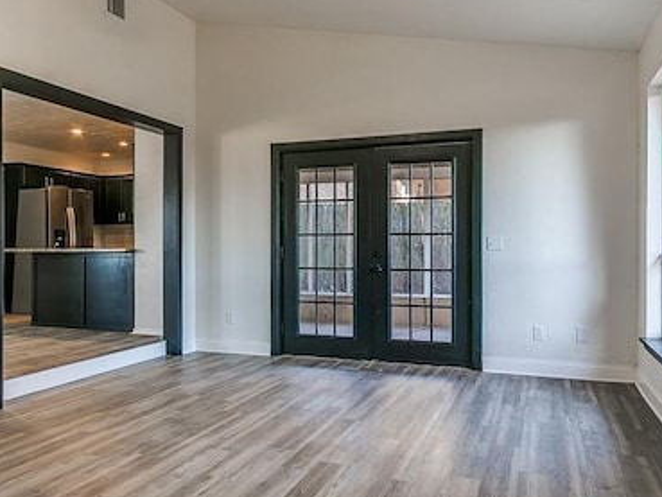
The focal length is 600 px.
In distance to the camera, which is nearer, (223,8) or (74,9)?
(74,9)

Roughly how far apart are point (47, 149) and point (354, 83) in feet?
21.0

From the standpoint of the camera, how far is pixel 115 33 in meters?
5.17

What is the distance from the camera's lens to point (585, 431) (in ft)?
12.3

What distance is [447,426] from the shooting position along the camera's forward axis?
3816mm

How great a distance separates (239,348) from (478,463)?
3546mm

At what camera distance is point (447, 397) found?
451 cm

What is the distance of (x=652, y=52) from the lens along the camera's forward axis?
4359 millimetres

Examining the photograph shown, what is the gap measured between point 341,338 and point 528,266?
1875 millimetres

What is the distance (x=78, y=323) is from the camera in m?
7.59

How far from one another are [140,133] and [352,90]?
270 centimetres

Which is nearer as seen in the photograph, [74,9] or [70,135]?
[74,9]

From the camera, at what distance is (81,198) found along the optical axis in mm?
10006

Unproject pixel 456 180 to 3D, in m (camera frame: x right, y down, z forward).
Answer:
(1.13, -0.62, 5.52)

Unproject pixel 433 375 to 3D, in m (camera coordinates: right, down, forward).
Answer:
(0.86, 1.08, 5.21)

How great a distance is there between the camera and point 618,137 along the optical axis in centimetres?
505

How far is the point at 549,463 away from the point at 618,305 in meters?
2.35

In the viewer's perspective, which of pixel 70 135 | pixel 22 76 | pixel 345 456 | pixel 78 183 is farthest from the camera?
pixel 78 183

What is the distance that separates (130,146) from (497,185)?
6.32 meters

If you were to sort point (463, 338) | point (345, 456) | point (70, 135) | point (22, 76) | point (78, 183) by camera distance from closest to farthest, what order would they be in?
1. point (345, 456)
2. point (22, 76)
3. point (463, 338)
4. point (70, 135)
5. point (78, 183)

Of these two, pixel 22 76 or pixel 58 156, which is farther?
pixel 58 156

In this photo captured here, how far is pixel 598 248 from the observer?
16.8 ft

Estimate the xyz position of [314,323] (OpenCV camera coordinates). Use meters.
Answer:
(-0.17, 0.75, 6.08)
